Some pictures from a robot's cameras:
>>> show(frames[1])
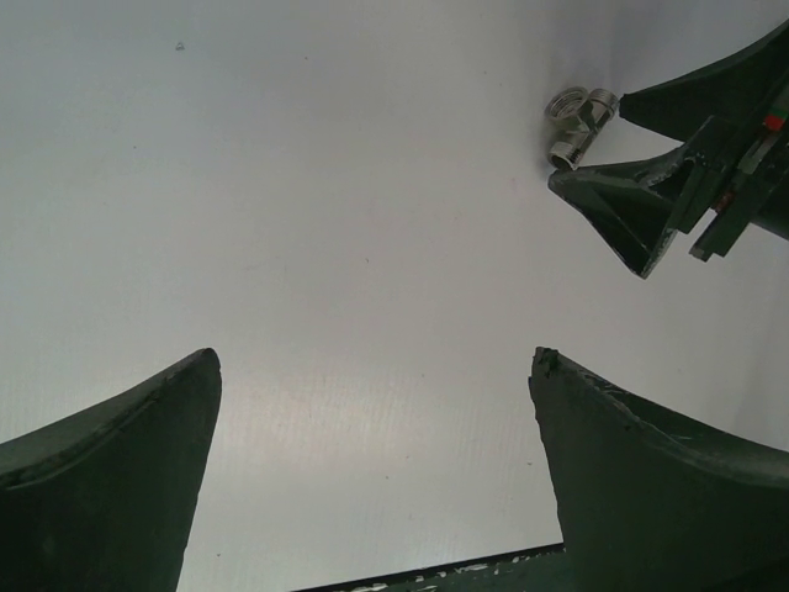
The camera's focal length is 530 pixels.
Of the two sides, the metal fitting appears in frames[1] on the right.
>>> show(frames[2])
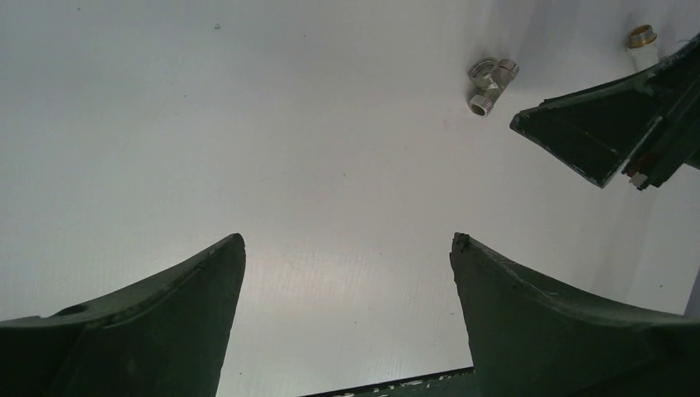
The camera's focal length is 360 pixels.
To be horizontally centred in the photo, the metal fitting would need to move left.
